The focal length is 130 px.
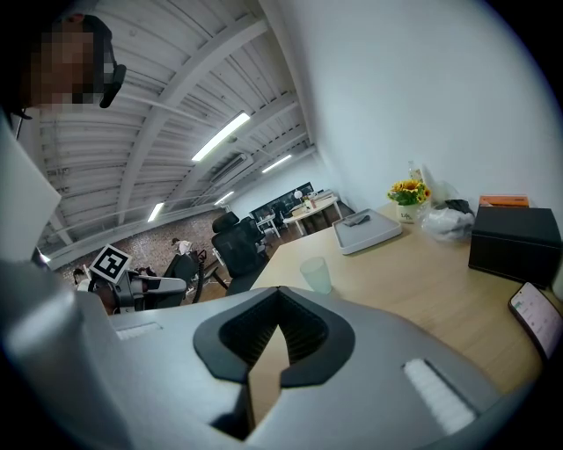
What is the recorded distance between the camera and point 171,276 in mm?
225

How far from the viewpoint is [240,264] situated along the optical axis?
58.93 inches

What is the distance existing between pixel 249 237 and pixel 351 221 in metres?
1.15

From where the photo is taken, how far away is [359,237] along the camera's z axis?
0.53 meters

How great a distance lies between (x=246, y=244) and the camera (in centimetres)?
150.2

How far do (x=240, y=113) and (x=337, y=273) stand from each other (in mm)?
2113

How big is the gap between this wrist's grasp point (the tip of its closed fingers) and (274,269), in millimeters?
610

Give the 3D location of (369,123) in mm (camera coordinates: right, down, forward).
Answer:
(648, -728, 731)

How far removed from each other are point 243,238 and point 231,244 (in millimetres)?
157

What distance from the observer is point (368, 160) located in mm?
1117

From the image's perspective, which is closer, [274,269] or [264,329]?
[264,329]

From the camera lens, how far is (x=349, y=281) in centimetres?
35.2

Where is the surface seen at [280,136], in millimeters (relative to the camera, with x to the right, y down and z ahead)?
(-39, -2837, 3928)

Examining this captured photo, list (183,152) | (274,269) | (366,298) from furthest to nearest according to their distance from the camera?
(183,152), (274,269), (366,298)

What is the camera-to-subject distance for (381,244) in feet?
1.38

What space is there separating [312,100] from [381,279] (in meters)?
2.44

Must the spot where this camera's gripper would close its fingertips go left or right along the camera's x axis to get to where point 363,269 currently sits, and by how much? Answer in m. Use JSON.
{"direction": "right", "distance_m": 0.265}

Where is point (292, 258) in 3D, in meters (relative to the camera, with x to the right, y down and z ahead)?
(0.060, 0.196, 0.704)

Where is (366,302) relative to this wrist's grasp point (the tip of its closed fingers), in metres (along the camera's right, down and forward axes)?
(0.208, 0.137, 0.149)

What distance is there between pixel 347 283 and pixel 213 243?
153.6 centimetres

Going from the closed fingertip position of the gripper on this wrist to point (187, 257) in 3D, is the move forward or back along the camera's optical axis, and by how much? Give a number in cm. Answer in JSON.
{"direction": "forward", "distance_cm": 17.2}

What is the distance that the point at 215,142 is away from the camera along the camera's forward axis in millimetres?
1825

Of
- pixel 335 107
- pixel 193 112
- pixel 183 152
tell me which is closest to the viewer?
pixel 335 107

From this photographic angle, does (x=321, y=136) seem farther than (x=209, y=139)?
Yes

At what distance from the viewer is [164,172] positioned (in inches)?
97.62

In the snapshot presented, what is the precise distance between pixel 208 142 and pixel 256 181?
10.373ft

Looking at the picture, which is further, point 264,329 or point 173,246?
point 173,246
